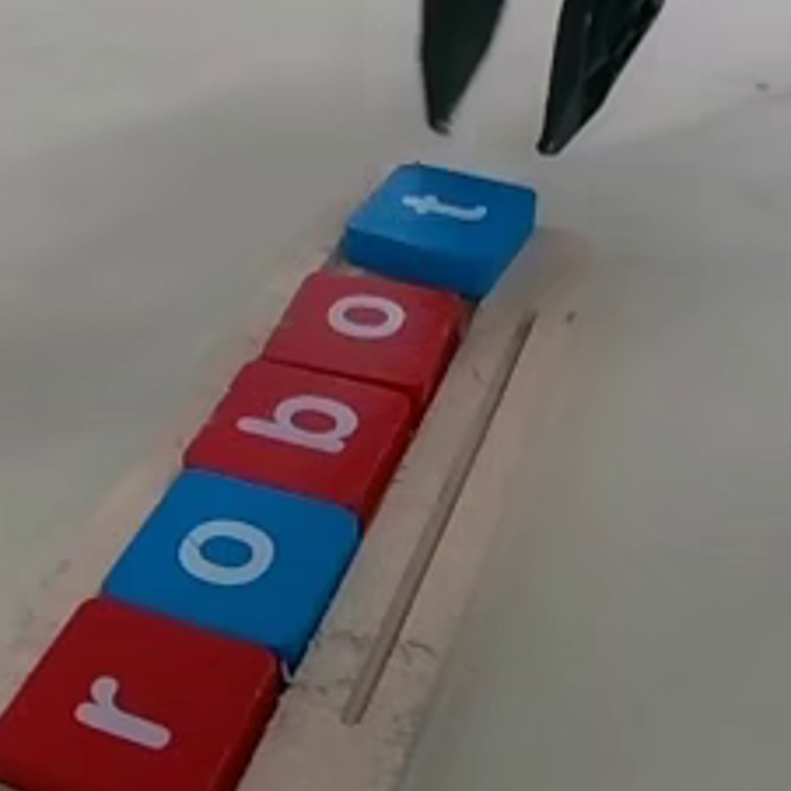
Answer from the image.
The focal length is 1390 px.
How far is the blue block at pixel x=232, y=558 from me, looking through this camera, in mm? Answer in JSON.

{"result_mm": 205}

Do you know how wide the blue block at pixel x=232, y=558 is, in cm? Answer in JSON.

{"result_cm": 3}

